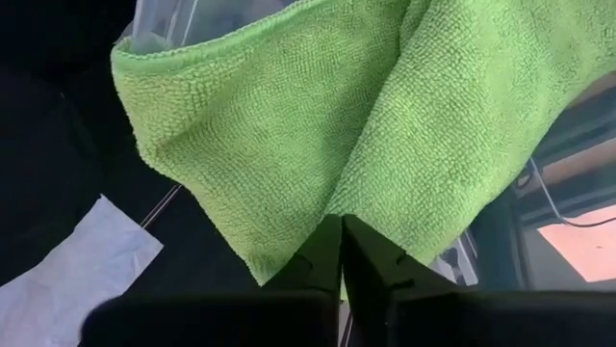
how far away is the surface at column 453, row 99 from the camera in this shot
Report lengths in millimetres. A rough figure will do.
Answer:
About 121 mm.
The green towel @ column 385, row 116 closer than 300 mm to the lens? (yes/no)
Answer:
Yes.
Tell me the distance between the camera and the surface at column 551, row 179. Report lengths in millimetres. A rough figure will do.
Answer:
The surface at column 551, row 179 sits about 228 mm away.
